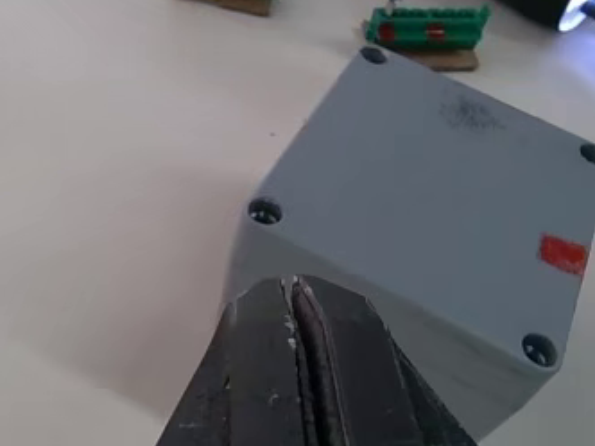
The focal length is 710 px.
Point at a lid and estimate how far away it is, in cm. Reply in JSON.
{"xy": [438, 174], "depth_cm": 16.1}
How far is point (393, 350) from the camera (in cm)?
7.3
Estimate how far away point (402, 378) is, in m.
0.070
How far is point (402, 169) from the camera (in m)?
0.160
